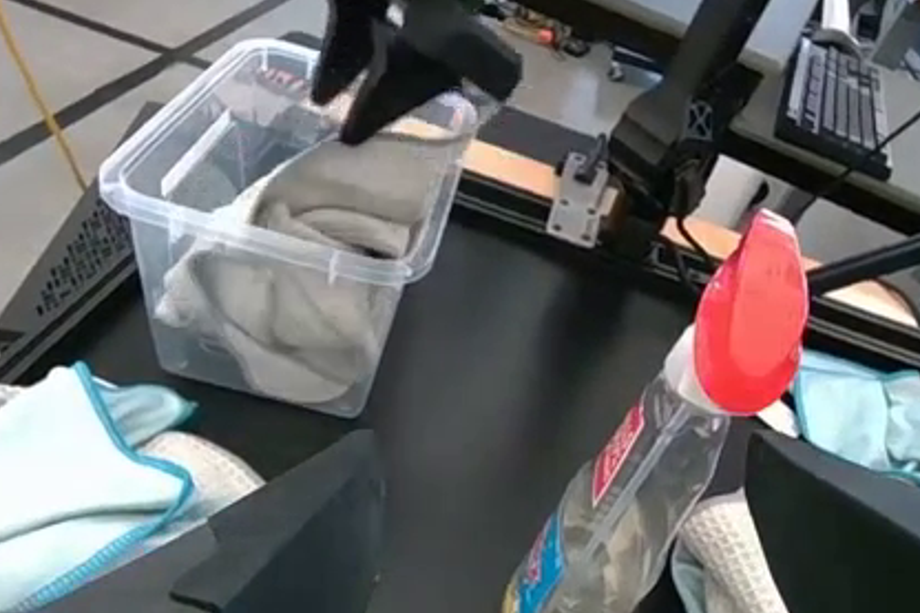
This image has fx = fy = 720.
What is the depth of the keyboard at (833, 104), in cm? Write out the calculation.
Real size ≈ 15.0 cm
Edge pixels: (785, 88), (885, 123)
Apparent size = √((885 - 785)² + (123 - 88)²) = 106 px
Distance from the camera = focal length · real size / apparent size = 720 · 15.0 / 106 = 101.9 cm
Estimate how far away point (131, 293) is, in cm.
53.1
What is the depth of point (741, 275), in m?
0.242
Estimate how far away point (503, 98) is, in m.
0.373
